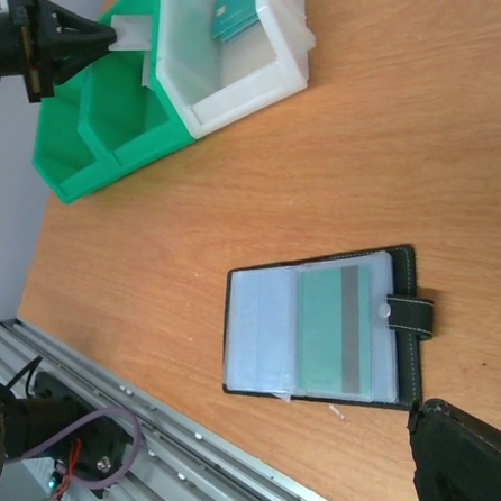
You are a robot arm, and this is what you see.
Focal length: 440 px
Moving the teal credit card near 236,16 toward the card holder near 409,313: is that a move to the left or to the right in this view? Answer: right
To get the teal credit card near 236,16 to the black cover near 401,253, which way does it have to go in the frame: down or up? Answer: down
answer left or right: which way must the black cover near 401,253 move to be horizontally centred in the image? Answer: left
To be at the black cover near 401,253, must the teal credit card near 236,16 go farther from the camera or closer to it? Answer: closer
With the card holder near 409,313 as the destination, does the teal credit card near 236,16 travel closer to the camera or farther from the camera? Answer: closer
